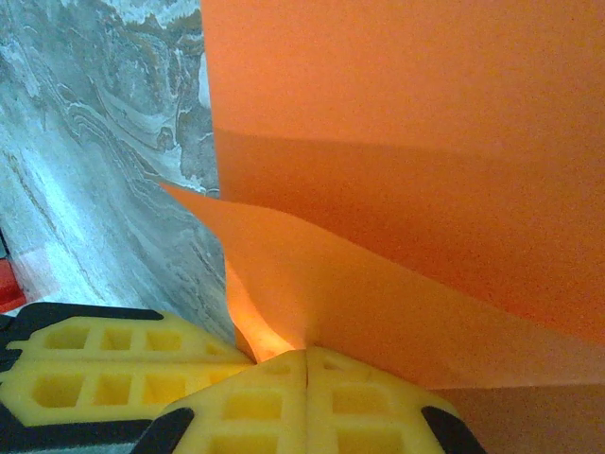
Please estimate how far the spot at pixel (303, 190) lies from the sheet at pixel (406, 113). (Unit: inches) Leave out the unit. Answer: 1.1
Please estimate how far the spot at pixel (388, 350) lies from the spot at pixel (371, 254). (Unit: inches) Leave out the unit. Answer: 0.8
Please estimate how far the spot at pixel (283, 60) lies from the spot at pixel (348, 152). (Unit: inches) Leave out the unit. Answer: 0.9
Please estimate how far the spot at pixel (40, 320) lies from the spot at pixel (333, 120). (Unit: inches) Leave out the unit. Answer: 3.9
Range to the spot at pixel (40, 320) in inches? Leave out the unit. Answer: 4.1
